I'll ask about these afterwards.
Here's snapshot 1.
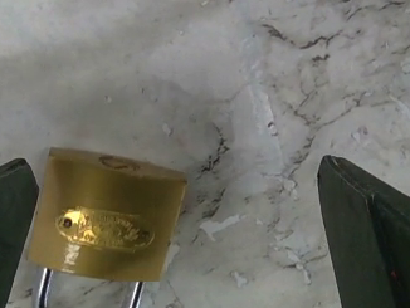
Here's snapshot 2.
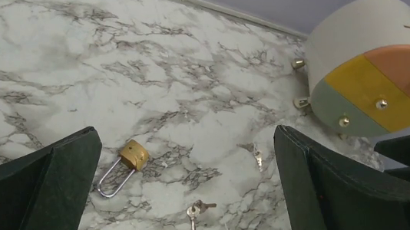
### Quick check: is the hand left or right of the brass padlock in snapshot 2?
right

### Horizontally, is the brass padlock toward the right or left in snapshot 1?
left

